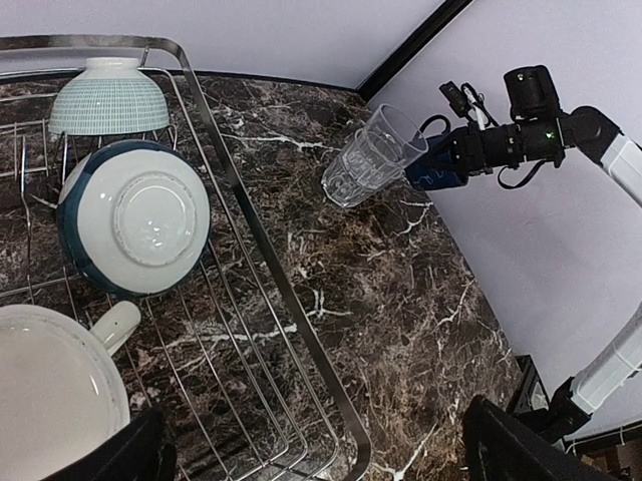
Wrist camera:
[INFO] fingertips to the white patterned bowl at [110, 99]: Left by 153mm; up by 98mm; forward by 171mm.
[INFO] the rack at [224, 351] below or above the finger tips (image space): Above.
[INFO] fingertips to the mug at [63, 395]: Left by 119mm; down by 27mm; forward by 18mm.
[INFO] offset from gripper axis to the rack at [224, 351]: Left by 83mm; down by 122mm.
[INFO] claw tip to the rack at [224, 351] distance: 221mm.
